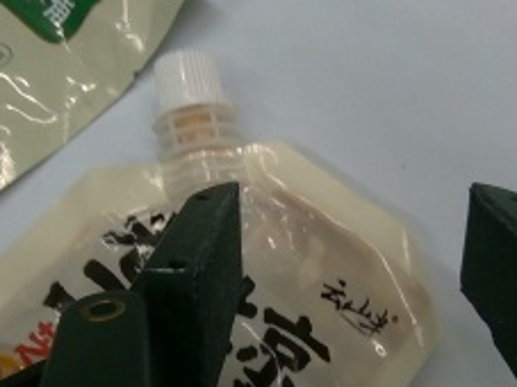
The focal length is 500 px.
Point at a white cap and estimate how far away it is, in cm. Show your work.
Location: (185, 69)
Edge pixels: (159, 86), (217, 74)
Span in pixels = √((217 - 159)² + (86 - 74)²) = 59 px
Physical span ≈ 1.7 cm
Depth = focal length · physical span / span in pixels = 500 · 1.7 / 59 = 14.4 cm
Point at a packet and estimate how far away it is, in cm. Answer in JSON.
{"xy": [1, 12], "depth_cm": 14.9}
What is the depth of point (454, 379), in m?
0.12
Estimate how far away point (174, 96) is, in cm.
14.5
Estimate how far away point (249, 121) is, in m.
0.14
